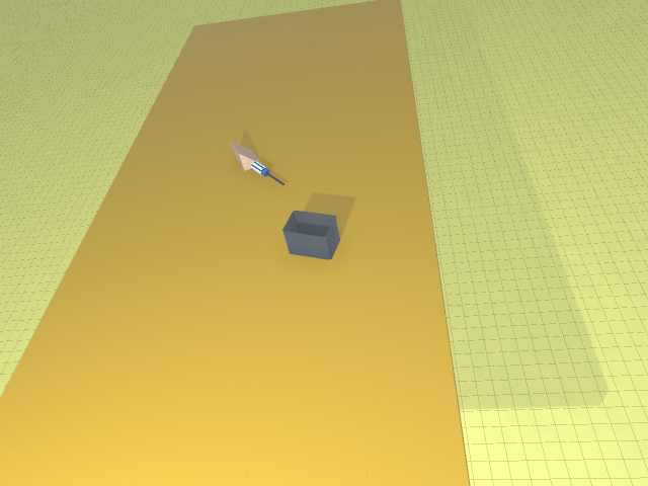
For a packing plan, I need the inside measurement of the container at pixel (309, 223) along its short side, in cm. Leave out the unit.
5.9
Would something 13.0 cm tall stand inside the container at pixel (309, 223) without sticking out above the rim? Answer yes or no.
no
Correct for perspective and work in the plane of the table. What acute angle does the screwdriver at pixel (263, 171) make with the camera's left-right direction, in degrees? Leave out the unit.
49
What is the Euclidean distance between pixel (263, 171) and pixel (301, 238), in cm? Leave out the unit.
30.2
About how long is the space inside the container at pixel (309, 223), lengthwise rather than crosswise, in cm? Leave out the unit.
9.0
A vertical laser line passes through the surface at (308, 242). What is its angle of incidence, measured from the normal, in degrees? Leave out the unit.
90
